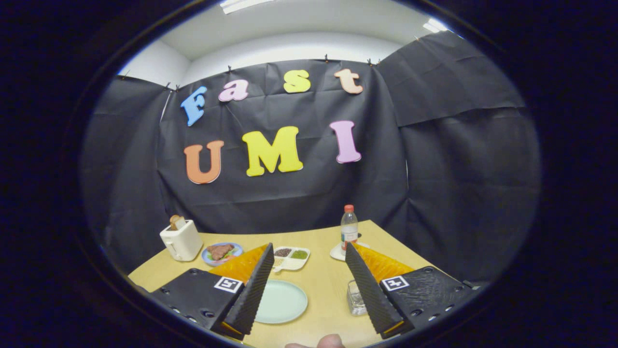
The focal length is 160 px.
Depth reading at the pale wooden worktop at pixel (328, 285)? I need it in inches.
13.8 inches
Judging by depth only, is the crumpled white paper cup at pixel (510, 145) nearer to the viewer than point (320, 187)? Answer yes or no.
No crumpled white paper cup visible
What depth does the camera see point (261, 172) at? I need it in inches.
34.0 inches
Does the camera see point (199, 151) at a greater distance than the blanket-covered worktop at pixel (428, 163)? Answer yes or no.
No blanket-covered worktop visible
